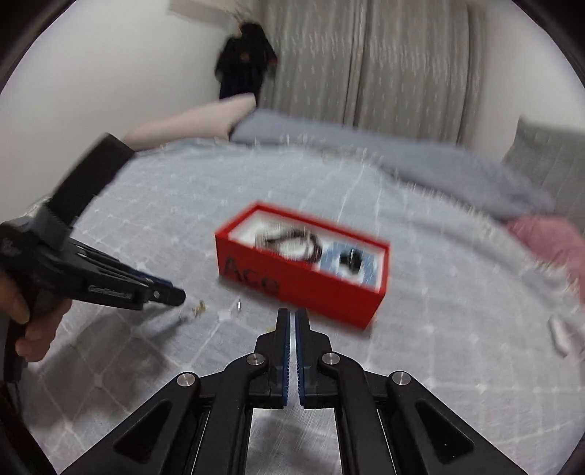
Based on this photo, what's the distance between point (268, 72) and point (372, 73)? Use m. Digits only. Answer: 1.067
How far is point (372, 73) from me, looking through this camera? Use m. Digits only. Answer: 1.523
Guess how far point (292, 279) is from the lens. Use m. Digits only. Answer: 0.215
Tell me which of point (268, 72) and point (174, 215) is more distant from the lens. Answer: point (268, 72)
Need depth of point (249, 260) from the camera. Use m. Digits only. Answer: 0.224
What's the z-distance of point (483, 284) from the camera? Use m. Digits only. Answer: 0.286
